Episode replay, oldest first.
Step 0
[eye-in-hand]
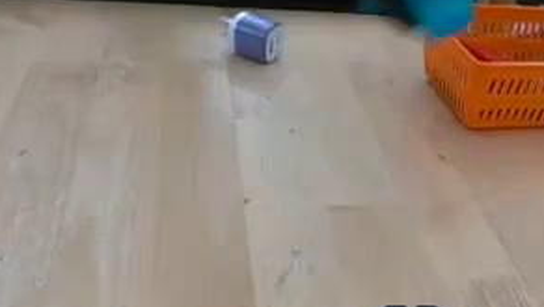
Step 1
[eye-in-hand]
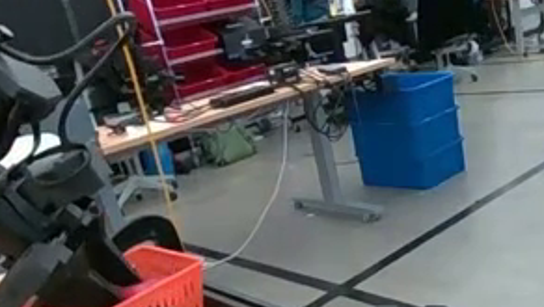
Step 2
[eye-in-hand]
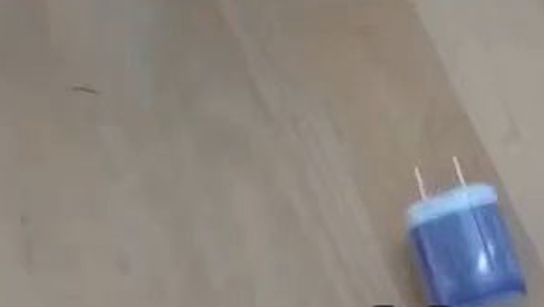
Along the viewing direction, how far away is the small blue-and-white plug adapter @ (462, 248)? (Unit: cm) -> 16.5
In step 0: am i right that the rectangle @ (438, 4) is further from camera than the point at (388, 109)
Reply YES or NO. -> NO.
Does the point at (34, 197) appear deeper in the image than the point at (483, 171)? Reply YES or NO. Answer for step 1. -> NO.
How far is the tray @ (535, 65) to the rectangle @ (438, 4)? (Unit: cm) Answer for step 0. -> 10.0
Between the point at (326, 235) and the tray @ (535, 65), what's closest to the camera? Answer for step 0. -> point at (326, 235)
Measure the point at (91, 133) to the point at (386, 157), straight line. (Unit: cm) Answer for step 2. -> 11.1
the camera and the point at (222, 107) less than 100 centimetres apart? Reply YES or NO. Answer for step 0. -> YES.
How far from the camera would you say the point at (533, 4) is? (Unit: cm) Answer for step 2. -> 23.3
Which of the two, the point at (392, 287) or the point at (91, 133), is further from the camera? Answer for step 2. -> point at (91, 133)
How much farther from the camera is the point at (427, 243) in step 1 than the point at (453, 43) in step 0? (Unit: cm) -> 221.8
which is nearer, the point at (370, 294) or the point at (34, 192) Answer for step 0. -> point at (370, 294)
